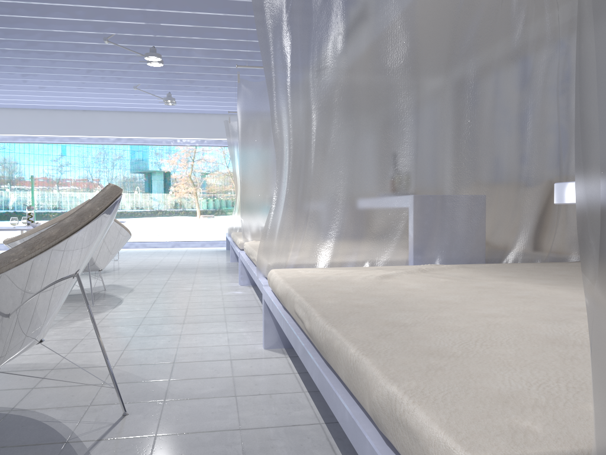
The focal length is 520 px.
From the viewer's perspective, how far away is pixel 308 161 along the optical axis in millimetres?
2624

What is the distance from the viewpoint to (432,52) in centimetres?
270

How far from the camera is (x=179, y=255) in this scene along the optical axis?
26.2 ft

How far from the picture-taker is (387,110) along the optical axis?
267cm

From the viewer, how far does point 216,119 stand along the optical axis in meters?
9.61

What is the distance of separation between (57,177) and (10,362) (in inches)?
372

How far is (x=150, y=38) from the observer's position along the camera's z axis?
565 cm

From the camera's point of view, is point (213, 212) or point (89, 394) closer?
point (89, 394)

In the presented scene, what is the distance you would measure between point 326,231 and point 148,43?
4.04m

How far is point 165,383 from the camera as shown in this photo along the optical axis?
204 cm

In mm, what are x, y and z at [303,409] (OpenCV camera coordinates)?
(3, 611, 1767)

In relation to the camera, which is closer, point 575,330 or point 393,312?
point 575,330

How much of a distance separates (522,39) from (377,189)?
110cm

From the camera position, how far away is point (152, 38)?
223 inches

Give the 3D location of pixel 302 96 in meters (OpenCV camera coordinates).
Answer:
(0.00, -0.65, 2.59)

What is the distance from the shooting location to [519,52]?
2763 mm

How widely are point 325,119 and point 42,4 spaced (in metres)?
3.65

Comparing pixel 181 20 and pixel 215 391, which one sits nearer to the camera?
pixel 215 391

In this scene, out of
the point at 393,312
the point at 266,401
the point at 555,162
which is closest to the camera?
the point at 393,312

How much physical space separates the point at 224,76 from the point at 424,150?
508cm

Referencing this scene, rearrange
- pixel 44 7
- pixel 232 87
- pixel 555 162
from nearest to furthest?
1. pixel 555 162
2. pixel 44 7
3. pixel 232 87

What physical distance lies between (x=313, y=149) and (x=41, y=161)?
983cm

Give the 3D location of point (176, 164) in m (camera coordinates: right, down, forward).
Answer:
(-2.70, -1.34, 11.23)
